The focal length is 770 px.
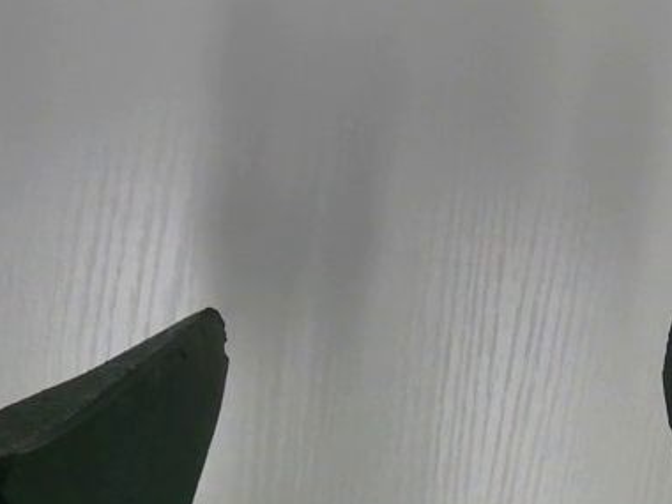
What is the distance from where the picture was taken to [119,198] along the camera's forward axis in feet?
0.842

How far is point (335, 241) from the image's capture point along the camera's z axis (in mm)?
262

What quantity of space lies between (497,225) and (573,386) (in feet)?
0.219

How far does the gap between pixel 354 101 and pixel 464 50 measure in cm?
4.2

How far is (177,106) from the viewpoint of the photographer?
0.839ft

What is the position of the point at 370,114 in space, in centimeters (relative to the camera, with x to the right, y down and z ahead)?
(1.2, -4.7, 26.0)

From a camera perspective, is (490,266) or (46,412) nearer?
(46,412)

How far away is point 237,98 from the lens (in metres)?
0.257

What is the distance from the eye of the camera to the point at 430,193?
10.37 inches

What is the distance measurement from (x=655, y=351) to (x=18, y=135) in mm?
230

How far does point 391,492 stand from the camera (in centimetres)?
27.1

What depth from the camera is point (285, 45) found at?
0.256m

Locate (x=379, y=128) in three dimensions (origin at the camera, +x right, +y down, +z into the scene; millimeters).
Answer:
(15, -42, 260)

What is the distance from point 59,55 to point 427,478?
18.6 centimetres

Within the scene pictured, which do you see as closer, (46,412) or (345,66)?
(46,412)

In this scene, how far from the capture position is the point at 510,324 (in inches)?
10.60

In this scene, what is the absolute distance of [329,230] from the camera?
0.860ft

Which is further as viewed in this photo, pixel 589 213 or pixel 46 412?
pixel 589 213

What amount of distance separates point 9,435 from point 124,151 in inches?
6.85

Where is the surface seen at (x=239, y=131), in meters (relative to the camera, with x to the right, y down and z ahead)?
(-0.030, -0.039, 0.257)

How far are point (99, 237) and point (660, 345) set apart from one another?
0.201 metres
